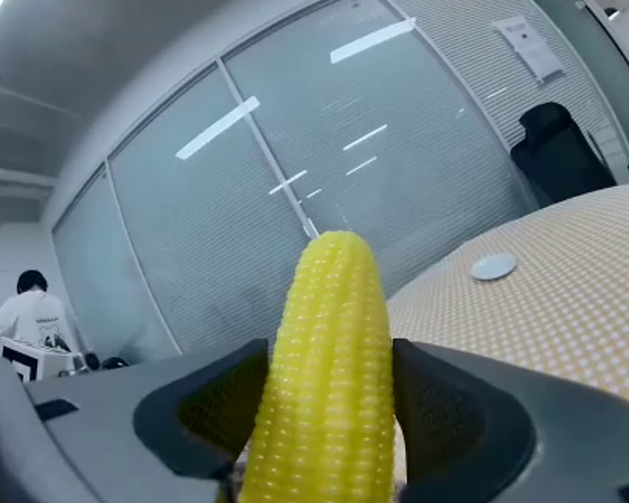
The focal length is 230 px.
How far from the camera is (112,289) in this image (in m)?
1.375

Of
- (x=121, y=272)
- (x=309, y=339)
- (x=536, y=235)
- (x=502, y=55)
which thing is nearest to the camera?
(x=309, y=339)

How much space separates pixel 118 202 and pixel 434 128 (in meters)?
1.960

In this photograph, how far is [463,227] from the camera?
0.989 meters

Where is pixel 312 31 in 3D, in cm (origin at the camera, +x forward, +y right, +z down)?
(101.2, -2.6, -125.2)

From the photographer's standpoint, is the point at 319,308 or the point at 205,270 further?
the point at 205,270

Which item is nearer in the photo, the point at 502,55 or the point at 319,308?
the point at 319,308

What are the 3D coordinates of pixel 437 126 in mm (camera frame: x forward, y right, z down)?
(961, 600, -605)

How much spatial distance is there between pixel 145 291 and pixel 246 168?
99.9 cm

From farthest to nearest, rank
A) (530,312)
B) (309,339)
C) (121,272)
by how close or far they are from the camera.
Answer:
(121,272)
(530,312)
(309,339)

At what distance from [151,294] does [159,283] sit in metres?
0.103

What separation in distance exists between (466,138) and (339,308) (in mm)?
1265

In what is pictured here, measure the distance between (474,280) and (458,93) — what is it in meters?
0.990

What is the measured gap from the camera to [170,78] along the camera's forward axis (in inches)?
46.46

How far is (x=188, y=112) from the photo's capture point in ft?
3.857

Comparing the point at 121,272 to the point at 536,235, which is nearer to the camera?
the point at 536,235

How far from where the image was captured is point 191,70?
114.4cm

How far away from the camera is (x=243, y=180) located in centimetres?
114.5

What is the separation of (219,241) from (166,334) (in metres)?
0.712

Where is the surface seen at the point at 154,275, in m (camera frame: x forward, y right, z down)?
(1.291, -0.969, 0.162)

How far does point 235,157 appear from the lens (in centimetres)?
114.4

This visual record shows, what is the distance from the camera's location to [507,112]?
870mm

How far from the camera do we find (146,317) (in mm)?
1329
